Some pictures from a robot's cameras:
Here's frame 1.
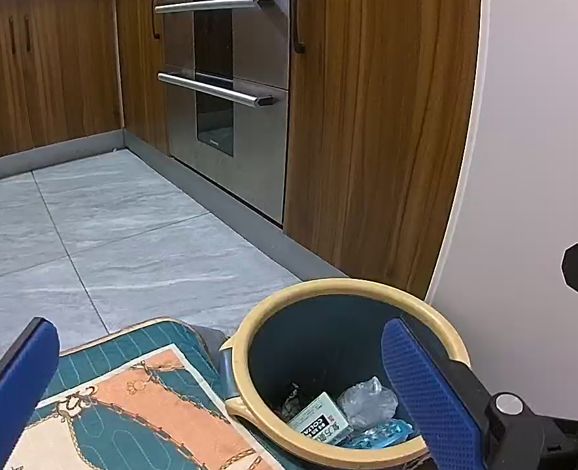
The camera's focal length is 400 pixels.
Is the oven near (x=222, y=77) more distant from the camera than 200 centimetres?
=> Nope.
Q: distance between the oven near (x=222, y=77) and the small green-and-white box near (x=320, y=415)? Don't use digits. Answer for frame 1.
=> Seventy-nine centimetres.
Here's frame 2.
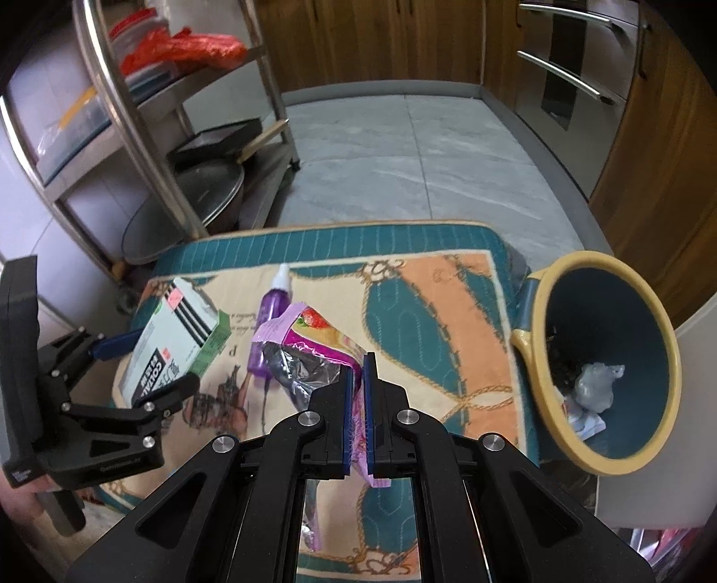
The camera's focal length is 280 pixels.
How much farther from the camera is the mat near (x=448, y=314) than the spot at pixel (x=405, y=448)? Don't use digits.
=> Twenty centimetres.
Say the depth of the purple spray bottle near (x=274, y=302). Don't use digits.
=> Twenty-seven centimetres.
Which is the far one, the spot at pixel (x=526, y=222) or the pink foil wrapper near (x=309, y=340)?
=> The spot at pixel (x=526, y=222).
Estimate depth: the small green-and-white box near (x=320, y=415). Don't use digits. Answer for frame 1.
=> Forty-eight centimetres.
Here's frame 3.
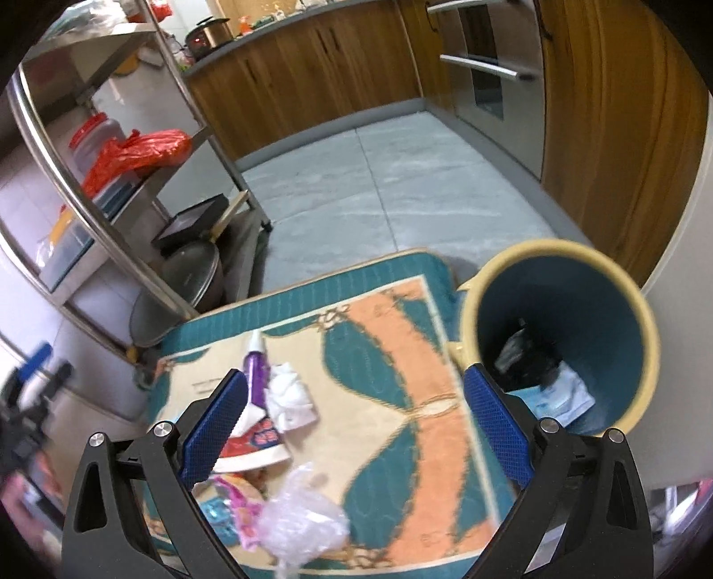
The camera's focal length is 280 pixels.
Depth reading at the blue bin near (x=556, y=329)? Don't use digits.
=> Thirty-five centimetres.
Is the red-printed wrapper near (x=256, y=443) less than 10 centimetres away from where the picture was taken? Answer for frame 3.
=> Nope.
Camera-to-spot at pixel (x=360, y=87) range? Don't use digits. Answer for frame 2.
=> One hundred nineteen centimetres.
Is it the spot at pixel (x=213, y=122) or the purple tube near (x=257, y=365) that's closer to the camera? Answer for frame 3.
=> The purple tube near (x=257, y=365).
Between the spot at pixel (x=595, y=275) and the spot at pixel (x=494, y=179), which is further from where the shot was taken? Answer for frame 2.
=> The spot at pixel (x=494, y=179).
